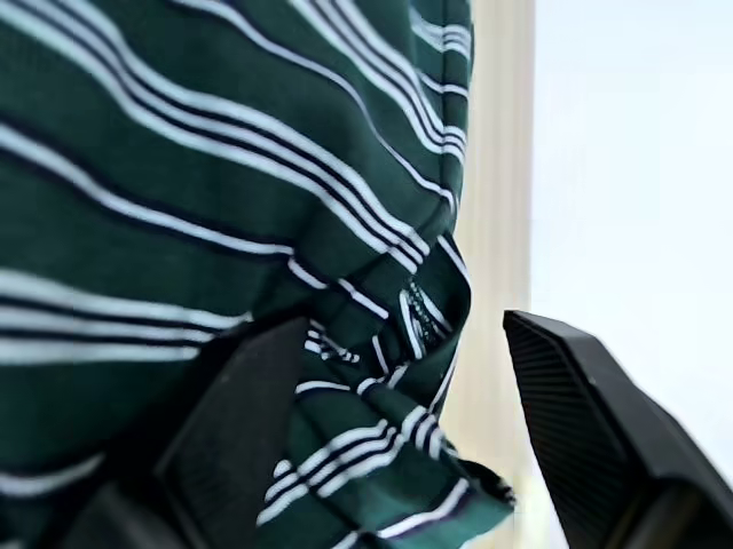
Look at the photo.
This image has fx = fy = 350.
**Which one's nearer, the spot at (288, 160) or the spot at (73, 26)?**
The spot at (73, 26)

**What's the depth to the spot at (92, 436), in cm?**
6.7 centimeters

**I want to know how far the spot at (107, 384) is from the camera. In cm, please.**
6.8 centimeters

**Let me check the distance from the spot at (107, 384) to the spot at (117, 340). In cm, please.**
0.9 centimeters

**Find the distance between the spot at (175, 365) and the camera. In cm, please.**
7.8 centimeters

